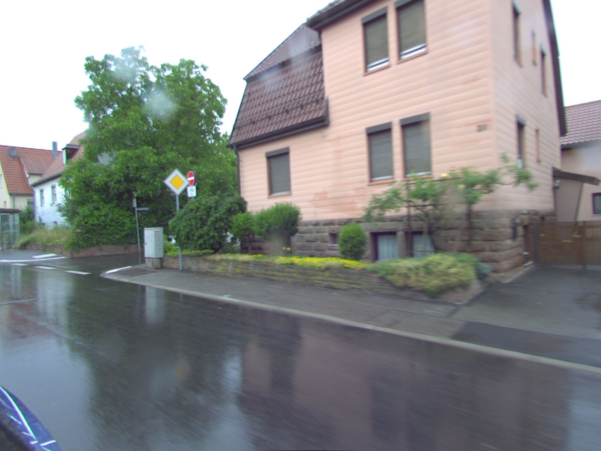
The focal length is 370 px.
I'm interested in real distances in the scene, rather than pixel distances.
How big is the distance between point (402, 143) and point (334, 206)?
2.55m

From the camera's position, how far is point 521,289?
273 inches

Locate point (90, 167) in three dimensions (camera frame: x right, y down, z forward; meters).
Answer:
(-11.67, -3.13, 21.36)

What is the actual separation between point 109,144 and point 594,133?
23.3 metres

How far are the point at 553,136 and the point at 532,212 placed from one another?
463cm

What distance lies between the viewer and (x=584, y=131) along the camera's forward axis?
53.3 feet

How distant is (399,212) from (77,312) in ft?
59.4

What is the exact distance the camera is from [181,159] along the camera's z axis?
67.5ft

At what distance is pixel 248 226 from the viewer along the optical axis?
10.8 meters

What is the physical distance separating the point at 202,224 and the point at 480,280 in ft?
25.7

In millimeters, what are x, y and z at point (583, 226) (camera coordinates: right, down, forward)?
(6869, 20, 8836)

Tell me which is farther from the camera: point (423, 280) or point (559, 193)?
point (559, 193)

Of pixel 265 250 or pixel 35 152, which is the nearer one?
pixel 265 250

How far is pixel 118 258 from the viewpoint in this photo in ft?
66.4

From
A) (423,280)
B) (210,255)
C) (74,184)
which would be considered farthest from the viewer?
(74,184)

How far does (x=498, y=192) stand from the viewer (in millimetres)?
7507

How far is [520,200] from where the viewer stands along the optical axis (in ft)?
28.4

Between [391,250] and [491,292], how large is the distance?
3.00 m

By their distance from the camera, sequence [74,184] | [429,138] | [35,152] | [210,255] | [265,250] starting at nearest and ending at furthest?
1. [429,138]
2. [210,255]
3. [265,250]
4. [74,184]
5. [35,152]

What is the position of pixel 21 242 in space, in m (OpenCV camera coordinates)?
(-17.66, 1.08, 24.47)

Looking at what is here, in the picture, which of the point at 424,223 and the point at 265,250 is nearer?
the point at 424,223

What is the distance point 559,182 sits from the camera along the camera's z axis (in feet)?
39.7

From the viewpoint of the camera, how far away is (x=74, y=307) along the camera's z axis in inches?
758
